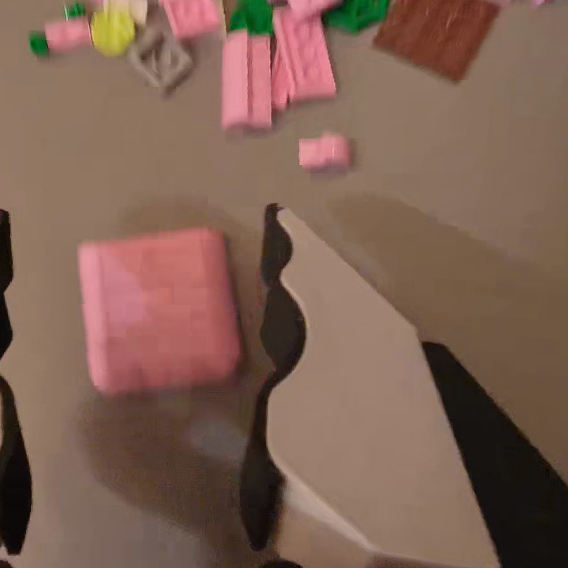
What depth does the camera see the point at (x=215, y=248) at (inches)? 7.0 inches.
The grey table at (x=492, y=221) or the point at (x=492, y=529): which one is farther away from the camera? The grey table at (x=492, y=221).
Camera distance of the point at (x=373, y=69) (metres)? 0.210 metres.
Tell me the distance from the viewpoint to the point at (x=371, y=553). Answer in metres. 0.067 metres.
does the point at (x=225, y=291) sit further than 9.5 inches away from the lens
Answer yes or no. No.
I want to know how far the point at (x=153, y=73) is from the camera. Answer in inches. 7.6 inches.
